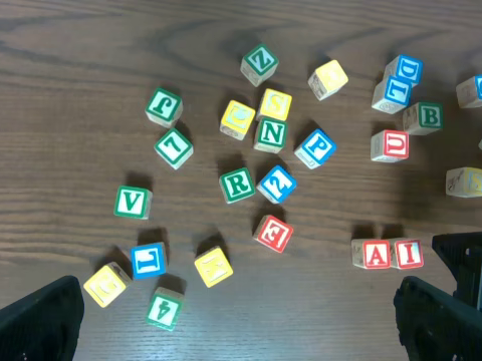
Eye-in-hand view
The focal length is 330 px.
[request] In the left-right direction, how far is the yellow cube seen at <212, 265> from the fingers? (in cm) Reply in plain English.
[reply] To line the gripper up with the yellow cube seen at <212, 265>, it needs to move 2.4 centimeters to the left.
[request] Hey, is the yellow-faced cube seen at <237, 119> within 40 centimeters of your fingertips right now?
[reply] Yes
